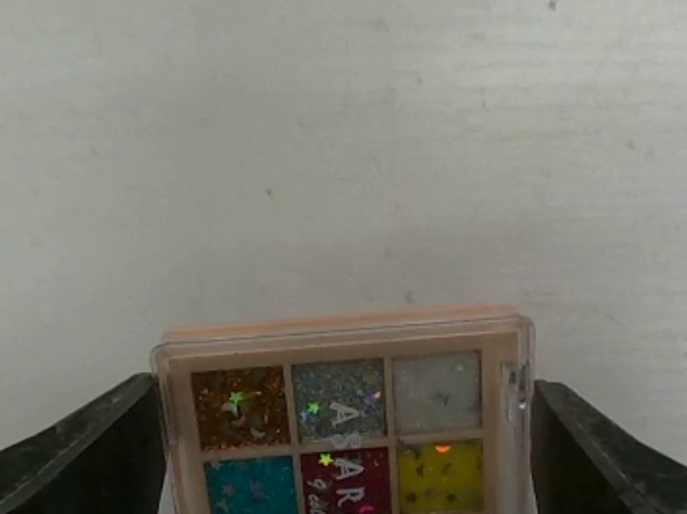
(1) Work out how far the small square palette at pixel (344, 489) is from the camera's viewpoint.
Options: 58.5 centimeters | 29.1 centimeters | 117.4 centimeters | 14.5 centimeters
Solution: 14.5 centimeters
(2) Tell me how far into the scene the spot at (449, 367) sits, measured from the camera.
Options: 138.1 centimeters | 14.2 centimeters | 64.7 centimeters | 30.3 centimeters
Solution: 14.2 centimeters
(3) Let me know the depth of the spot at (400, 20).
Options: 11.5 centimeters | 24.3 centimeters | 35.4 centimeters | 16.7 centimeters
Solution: 16.7 centimeters
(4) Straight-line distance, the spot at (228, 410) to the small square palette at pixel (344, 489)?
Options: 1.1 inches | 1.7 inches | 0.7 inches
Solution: 1.1 inches
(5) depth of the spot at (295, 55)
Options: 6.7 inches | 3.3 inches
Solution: 6.7 inches
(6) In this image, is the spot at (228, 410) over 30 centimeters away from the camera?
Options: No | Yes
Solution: No
